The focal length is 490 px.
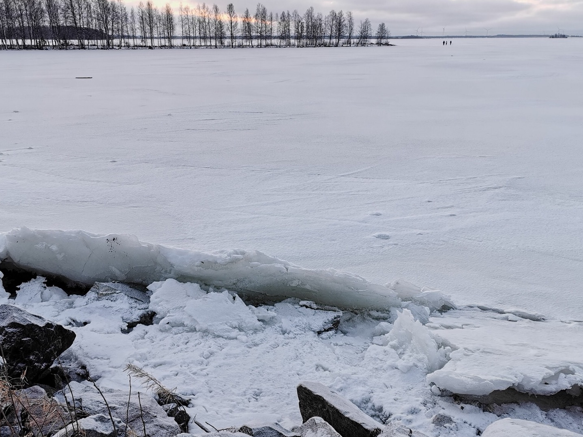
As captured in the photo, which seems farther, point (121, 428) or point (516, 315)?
point (516, 315)

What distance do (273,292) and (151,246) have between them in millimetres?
1007

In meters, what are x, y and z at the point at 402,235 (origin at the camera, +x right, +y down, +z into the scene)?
(0.96, 0.15, 4.36)

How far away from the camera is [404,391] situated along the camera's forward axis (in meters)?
2.71

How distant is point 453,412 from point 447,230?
2.17 m

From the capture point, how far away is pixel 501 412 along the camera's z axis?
259cm

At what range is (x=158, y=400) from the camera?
2469mm

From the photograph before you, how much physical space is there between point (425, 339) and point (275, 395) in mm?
966

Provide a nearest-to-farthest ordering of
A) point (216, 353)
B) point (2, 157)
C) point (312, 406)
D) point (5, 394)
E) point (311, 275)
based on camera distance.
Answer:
point (5, 394)
point (312, 406)
point (216, 353)
point (311, 275)
point (2, 157)

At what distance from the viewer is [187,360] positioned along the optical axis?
2.87m

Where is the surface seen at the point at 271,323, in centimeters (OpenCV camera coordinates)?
(-14, 72, 331)

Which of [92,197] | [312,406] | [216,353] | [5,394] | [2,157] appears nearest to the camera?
[5,394]

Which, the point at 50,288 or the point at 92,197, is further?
the point at 92,197

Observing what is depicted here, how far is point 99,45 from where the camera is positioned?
6220cm

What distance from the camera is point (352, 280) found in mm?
3419

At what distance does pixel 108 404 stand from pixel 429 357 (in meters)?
1.78

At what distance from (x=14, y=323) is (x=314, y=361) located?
5.65 ft

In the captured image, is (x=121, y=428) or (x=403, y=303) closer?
(x=121, y=428)

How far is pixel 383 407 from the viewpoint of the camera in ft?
8.49

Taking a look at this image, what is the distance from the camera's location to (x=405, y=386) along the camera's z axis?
2.74 metres

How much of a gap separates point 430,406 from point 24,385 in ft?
7.00

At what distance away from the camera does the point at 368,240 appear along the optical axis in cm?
426

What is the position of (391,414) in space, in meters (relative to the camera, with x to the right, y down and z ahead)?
(0.51, 1.02, 2.55)
